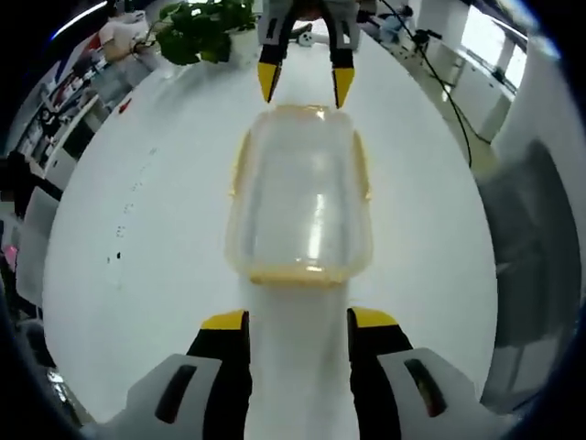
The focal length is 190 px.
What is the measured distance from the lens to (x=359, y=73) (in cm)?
37.2

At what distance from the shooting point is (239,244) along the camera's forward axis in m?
0.208

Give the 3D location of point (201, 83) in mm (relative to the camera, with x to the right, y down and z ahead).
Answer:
(-262, -374, 385)

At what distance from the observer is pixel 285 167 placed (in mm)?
247

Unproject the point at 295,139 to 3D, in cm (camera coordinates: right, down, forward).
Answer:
(-0.4, -11.8, 26.7)

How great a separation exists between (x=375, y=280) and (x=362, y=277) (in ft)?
0.053

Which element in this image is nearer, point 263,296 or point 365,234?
point 263,296

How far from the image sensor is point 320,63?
39.7cm

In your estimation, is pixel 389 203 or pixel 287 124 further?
pixel 287 124

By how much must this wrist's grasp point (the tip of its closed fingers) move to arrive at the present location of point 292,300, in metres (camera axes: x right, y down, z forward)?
(-0.003, 0.029, 0.059)

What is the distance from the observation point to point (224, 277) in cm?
19.3

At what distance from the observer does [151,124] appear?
1.078 ft

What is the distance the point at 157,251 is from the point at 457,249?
1.306 feet

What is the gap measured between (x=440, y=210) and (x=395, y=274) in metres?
0.122

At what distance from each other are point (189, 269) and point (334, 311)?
6.56 inches

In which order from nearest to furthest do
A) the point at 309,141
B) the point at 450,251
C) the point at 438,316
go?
the point at 438,316, the point at 450,251, the point at 309,141

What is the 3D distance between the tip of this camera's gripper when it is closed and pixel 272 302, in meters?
0.070

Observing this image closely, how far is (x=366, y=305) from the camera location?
17.8 centimetres

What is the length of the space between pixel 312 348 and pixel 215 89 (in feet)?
1.731

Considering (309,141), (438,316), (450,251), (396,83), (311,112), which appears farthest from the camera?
(396,83)

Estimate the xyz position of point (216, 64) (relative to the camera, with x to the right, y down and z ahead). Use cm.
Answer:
(-26.9, -51.6, 44.5)

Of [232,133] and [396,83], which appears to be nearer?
[232,133]

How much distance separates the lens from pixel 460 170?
24.7cm

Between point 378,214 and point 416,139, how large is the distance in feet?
0.590

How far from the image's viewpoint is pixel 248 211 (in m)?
0.223

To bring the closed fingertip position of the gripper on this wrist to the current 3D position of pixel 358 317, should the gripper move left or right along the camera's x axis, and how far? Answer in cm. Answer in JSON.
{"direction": "right", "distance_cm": 3.3}

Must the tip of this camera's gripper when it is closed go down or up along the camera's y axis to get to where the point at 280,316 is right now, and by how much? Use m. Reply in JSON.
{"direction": "down", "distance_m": 0.045}
